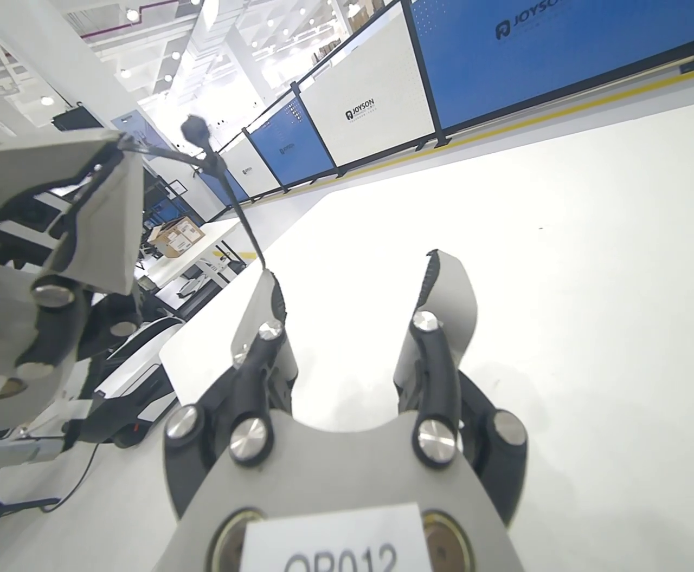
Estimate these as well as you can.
**How far back from the lens is the matte white rectangular counter at pixel (488, 217)? Give it in cm. Return JSON.**
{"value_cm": 30.4}

**Give an estimate of the distance between point (577, 545) and point (457, 156). Give it in cm. Return JSON.**
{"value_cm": 210.6}

**the camera and point (267, 356) more than 10 centimeters apart? Return JSON.**
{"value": false}

**Which of these two is further from the camera: point (115, 404), point (497, 260)? Return JSON.**
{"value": "point (115, 404)"}

**What's the camera's distance to point (457, 156)? Give it in cm. Return JSON.**
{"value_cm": 182.2}

**depth from camera for point (603, 487)
Give it in cm. Return JSON.**
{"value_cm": 11.9}

**I wonder if point (133, 121) is further away from the camera than point (577, 545). Return JSON.**
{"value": true}

